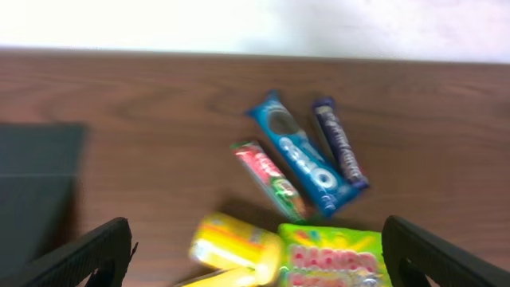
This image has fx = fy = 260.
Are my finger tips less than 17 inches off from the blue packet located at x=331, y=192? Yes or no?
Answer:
yes
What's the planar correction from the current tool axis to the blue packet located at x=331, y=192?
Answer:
3.8 inches right / 4.7 inches down
